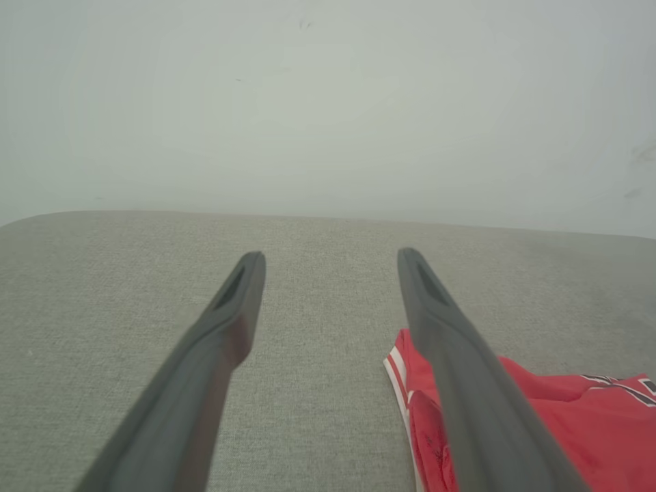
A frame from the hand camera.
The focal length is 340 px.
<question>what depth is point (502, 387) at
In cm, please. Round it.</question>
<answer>Approx. 6 cm</answer>
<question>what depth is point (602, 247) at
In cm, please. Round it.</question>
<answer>Approx. 48 cm</answer>
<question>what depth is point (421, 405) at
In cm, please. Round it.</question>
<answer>Approx. 22 cm</answer>
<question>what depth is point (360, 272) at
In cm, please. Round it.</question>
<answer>Approx. 37 cm</answer>
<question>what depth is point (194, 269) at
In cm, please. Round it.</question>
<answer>Approx. 36 cm</answer>
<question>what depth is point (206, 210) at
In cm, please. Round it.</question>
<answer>Approx. 68 cm</answer>
